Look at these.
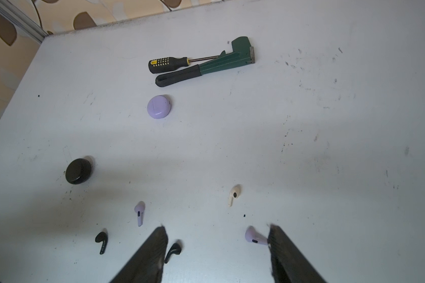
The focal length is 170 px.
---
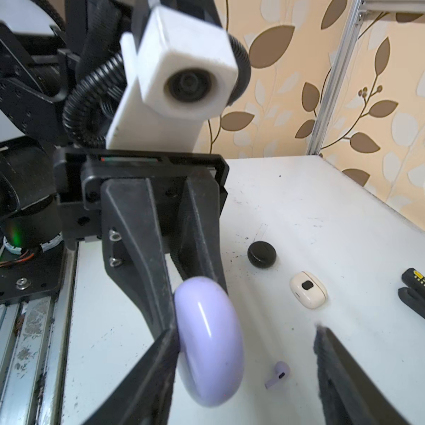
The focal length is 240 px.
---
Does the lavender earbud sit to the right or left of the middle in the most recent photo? right
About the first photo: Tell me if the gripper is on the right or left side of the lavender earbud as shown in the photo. right
